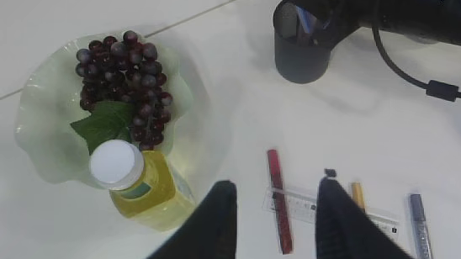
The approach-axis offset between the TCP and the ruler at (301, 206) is 13 inches.
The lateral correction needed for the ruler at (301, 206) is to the right.
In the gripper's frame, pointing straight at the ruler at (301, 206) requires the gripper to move down.
